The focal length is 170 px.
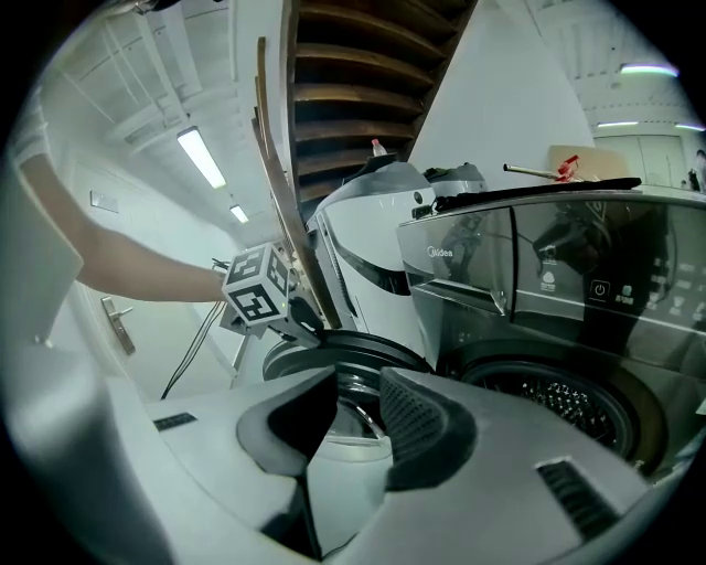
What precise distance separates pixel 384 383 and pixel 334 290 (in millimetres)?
968

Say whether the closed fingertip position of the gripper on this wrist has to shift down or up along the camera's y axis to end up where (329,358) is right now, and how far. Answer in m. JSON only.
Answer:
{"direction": "down", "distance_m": 0.090}

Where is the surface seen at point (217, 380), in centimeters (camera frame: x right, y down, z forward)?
(-143.8, 99.4, 130.7)

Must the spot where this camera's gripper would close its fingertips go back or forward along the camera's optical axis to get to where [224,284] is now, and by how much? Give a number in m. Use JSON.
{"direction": "forward", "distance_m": 0.074}

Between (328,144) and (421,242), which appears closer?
(421,242)

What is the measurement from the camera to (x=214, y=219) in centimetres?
296.3

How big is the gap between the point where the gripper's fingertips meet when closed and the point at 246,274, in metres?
0.164

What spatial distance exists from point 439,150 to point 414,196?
4.283ft

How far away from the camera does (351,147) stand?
4.340 ft

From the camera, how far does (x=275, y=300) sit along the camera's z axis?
0.643 feet

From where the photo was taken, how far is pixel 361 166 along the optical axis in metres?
1.474

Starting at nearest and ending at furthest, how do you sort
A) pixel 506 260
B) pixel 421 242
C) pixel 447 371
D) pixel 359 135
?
pixel 506 260, pixel 421 242, pixel 447 371, pixel 359 135

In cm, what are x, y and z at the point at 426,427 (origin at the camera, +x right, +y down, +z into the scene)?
(3.3, 6.6, 6.0)

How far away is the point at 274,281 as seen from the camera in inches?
7.86

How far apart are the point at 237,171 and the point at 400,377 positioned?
3595 millimetres

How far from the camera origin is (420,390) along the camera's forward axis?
6.8cm

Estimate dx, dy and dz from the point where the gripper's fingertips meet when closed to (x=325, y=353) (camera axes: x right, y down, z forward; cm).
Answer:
(-5.0, 8.0, 20.1)

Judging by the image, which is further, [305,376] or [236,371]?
[236,371]

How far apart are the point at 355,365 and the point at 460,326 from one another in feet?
0.666

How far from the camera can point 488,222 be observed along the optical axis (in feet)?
0.489

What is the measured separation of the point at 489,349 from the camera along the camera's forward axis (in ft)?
0.691

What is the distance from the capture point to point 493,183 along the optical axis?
101.4 centimetres

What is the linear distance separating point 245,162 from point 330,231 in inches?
110.97

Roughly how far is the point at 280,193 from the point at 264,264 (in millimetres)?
1686

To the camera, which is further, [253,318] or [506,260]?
[253,318]

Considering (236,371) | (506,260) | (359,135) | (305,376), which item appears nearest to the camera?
(305,376)

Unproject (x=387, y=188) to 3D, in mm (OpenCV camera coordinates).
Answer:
(120, -364, 572)
